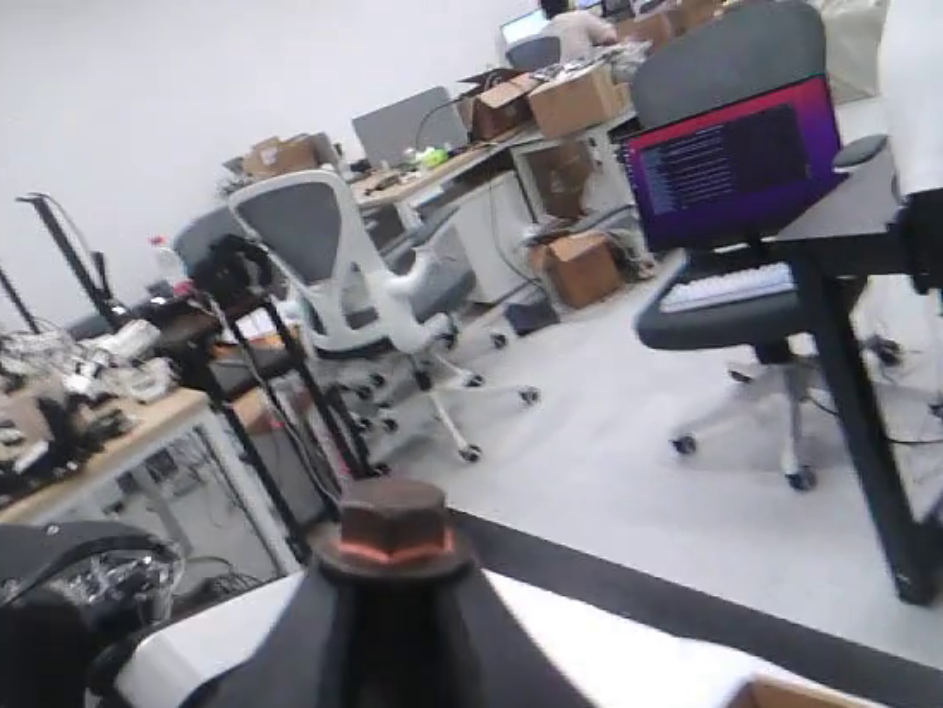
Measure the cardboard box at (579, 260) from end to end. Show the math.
True size ≈ 28.3 cm
Endpoints: (571, 236), (593, 302)
Size in pixels = sqrt((593 - 571)^2 + (302 - 236)^2) = 70 px
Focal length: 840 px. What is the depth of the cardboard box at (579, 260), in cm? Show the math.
Depth = focal length * true size / size in pixels = 840 * 28.3 / 70 = 339.6 cm
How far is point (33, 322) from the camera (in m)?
3.318
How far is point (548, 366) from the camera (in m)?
3.133
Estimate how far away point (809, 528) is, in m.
1.784
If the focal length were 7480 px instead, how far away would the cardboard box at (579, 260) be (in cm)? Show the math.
Depth = focal length * true size / size in pixels = 7480 * 28.3 / 70 = 3024.1 cm
